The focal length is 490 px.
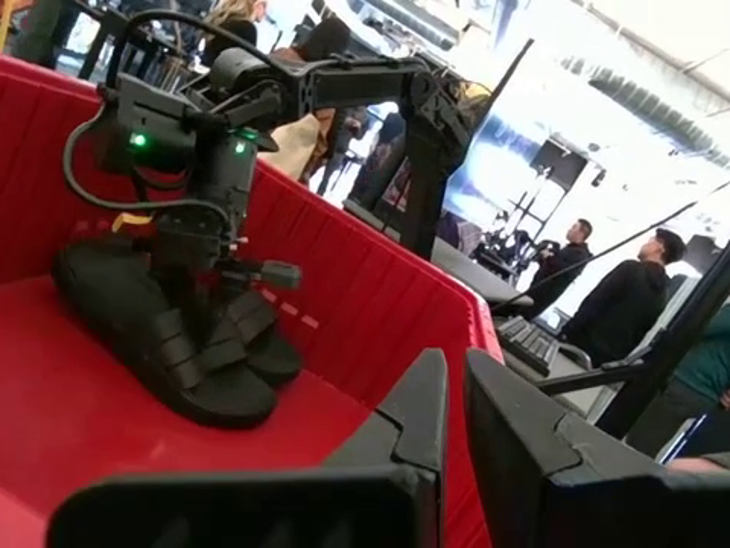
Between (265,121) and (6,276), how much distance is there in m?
0.276

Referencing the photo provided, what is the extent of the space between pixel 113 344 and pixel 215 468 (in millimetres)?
153

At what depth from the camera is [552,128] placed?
15.330 feet

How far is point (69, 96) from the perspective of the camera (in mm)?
420

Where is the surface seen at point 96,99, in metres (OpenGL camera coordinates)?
(-0.233, 0.152, -0.451)

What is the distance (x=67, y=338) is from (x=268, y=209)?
9.90 inches

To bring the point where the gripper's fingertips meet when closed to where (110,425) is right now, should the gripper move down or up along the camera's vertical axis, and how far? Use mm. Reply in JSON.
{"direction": "down", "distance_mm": 99}

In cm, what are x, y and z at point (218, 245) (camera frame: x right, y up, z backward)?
(-12.5, 2.4, -43.5)

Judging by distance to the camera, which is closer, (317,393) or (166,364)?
(166,364)

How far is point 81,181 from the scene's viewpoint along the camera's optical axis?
19.16 inches

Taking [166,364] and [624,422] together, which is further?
[624,422]

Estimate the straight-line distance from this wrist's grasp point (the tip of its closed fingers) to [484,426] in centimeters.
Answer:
2.5

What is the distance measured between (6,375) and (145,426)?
10.6 centimetres

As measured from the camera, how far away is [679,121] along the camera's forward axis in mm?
4369

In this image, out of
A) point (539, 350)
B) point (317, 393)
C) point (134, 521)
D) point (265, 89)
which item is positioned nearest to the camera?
point (134, 521)

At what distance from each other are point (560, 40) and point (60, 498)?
5182 millimetres

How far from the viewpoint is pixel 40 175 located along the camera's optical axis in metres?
0.439

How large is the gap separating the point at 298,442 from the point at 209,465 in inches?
4.20

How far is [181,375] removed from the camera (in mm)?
456

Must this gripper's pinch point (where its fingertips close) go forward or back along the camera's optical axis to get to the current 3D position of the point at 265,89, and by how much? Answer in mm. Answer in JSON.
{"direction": "forward", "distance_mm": 328}

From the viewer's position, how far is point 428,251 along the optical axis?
2.306 feet

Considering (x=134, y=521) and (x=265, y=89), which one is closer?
(x=134, y=521)

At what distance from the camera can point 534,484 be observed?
2.44 inches

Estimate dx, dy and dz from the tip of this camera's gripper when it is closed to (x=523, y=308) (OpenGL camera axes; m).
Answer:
(0.469, -0.085, -1.370)

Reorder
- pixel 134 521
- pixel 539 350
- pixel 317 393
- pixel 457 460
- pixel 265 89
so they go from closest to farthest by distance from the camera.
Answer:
1. pixel 134 521
2. pixel 457 460
3. pixel 265 89
4. pixel 317 393
5. pixel 539 350

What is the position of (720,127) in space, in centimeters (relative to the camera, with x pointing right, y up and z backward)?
(327.6, 135.9, -425.6)

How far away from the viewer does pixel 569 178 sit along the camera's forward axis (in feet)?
15.444
